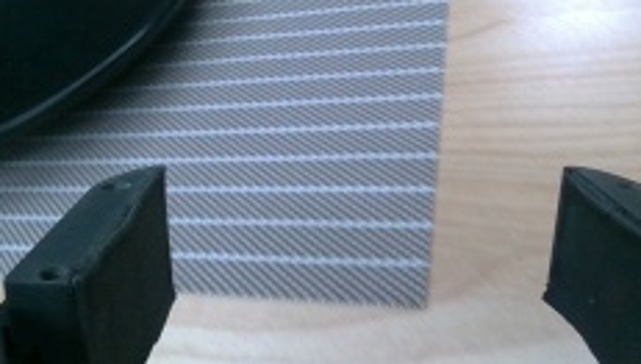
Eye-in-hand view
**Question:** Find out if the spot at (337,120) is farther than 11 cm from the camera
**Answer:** yes

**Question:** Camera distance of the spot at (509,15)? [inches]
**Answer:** The camera is 8.6 in from the spot at (509,15).

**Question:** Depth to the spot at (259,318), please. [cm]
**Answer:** I'd estimate 17.3 cm.

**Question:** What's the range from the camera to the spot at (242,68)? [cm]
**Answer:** Roughly 24.0 cm from the viewpoint.

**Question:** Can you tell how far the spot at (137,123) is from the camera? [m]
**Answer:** Close to 0.237 m.

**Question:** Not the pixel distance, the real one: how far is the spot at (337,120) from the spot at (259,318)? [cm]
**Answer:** ~7.4 cm

